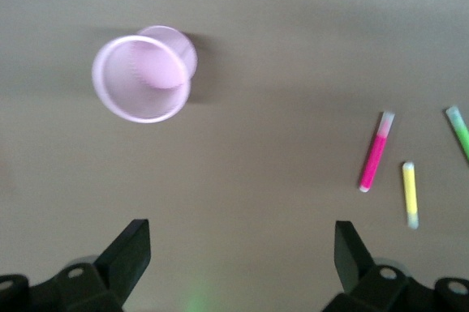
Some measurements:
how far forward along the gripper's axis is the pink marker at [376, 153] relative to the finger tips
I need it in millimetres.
291 millimetres
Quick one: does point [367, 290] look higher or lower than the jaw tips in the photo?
Lower
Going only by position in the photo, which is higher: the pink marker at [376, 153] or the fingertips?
The pink marker at [376, 153]
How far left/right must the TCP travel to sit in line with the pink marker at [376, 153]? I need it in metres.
Right 0.175 metres
